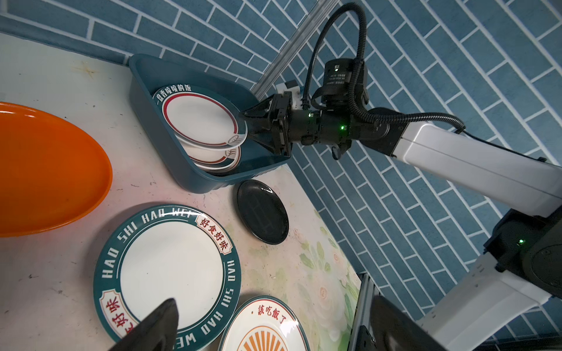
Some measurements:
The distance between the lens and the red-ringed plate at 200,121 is 0.422 m.
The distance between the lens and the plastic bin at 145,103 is 0.303 m.
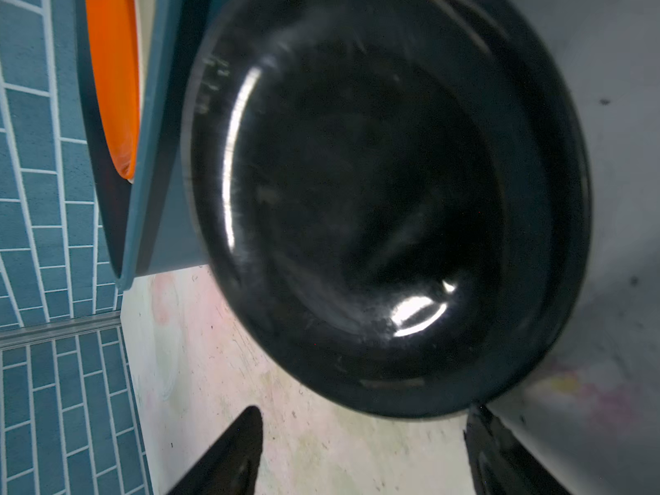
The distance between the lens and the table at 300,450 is 0.185 m.
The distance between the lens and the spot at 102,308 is 0.808 m.
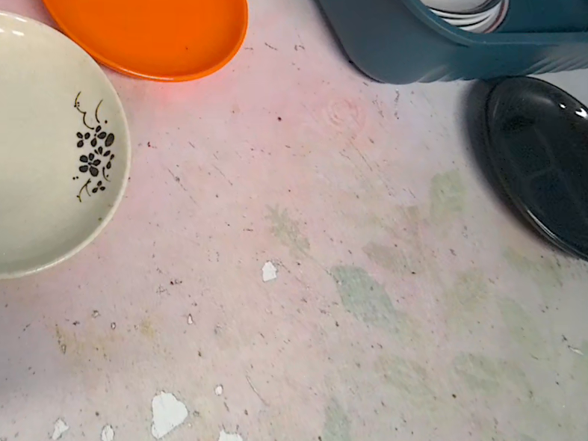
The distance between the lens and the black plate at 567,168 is 0.498 m.
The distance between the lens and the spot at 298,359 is 0.303 m.
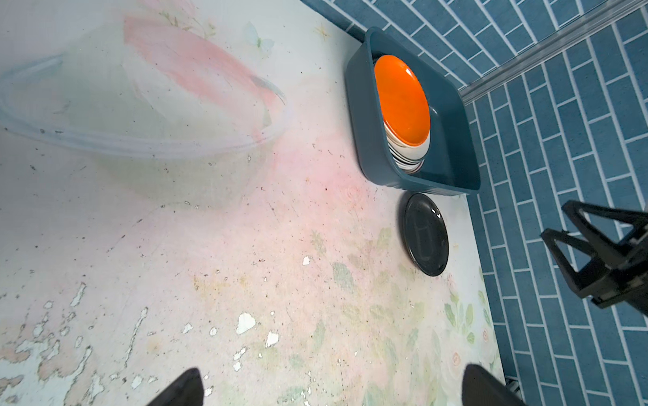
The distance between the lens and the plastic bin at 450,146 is 0.638 m.
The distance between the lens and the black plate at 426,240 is 0.511 m.
